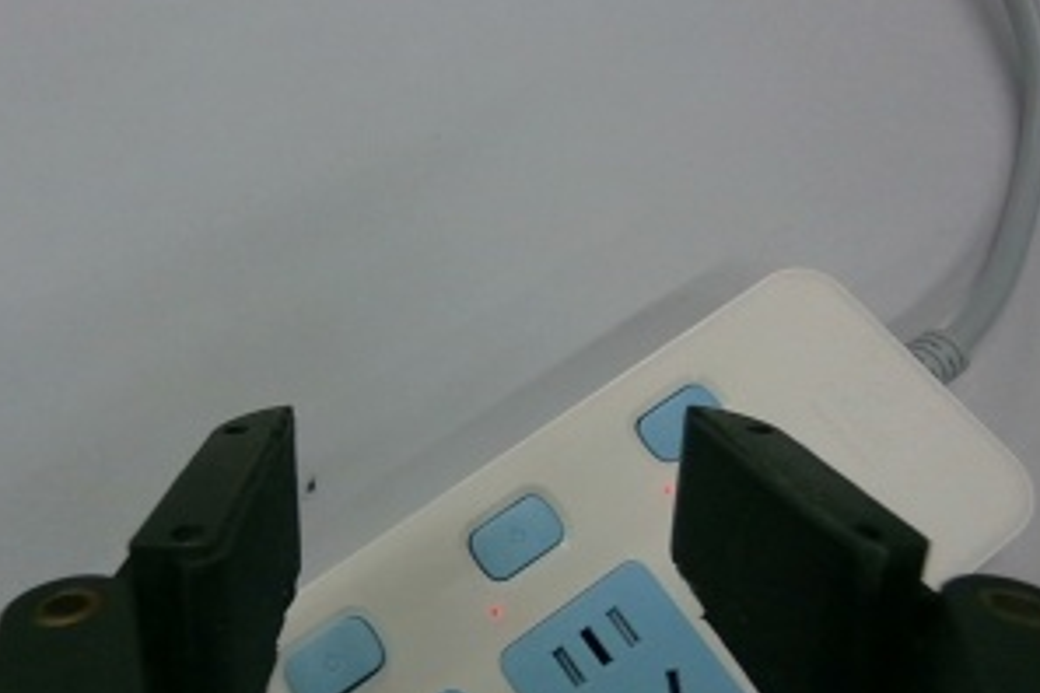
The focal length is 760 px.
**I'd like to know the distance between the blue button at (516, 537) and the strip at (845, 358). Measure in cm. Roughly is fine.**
8 cm

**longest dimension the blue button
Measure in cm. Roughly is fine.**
2 cm

